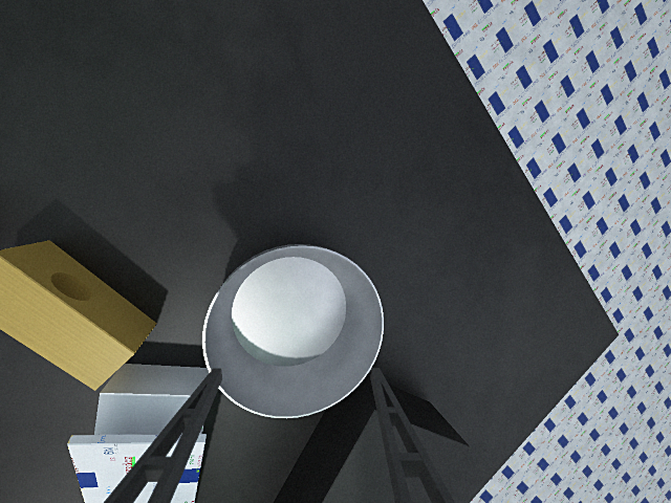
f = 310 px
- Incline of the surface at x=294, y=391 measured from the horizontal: 72 deg
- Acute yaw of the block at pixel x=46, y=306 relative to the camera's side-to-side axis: 48 deg
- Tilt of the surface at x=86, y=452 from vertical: 64 deg
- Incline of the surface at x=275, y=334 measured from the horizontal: 0 deg
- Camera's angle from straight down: 18 deg
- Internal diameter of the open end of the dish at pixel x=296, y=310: 10.3 centimetres
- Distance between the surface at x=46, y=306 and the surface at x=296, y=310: 13.0 centimetres
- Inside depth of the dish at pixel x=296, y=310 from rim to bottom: 3.7 centimetres
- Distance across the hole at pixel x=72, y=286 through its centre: 2.0 centimetres
